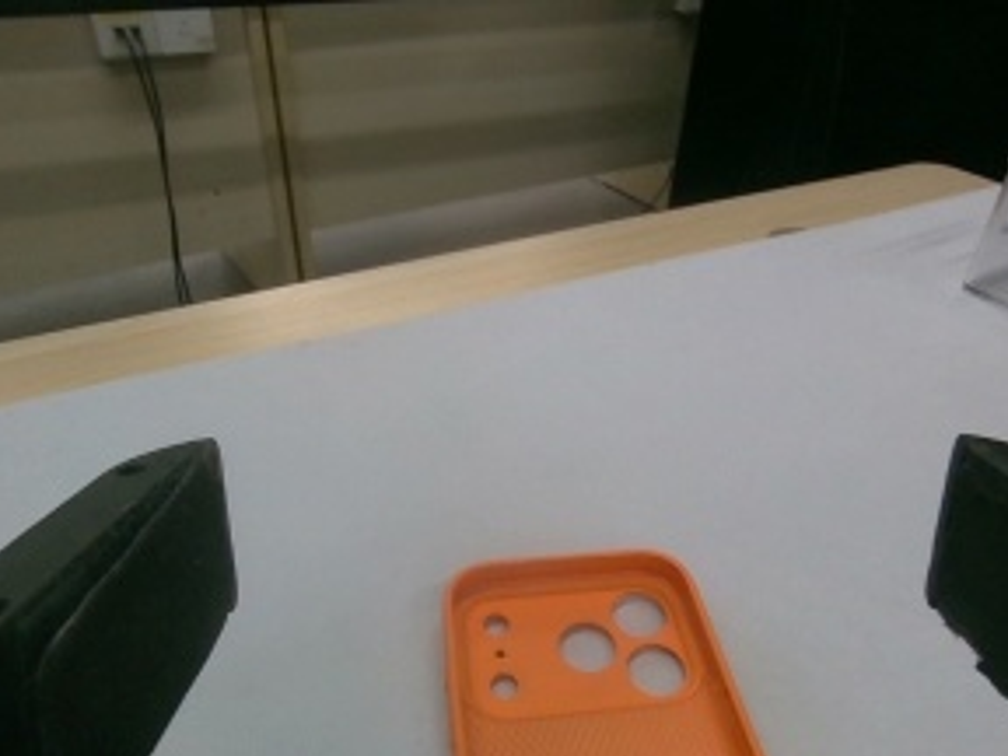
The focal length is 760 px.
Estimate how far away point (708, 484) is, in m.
0.285
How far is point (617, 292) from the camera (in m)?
0.407
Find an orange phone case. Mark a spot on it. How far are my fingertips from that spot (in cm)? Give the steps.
Where the fingertips would meet: at (569, 470), depth ≈ 11.4 cm
Orange phone case: at (603, 736), depth ≈ 20.1 cm
Forward = object depth - fingertip depth = 20.1 - 11.4 = 8.7 cm
Right of the fingertips ≈ 1.7 cm
Down from the fingertips ≈ 7.6 cm
Total distance = sqrt(forward^2 + right^2 + down^2) = sqrt(8.7^2 + 1.7^2 + 7.6^2) = 11.7 cm
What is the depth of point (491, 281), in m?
0.460
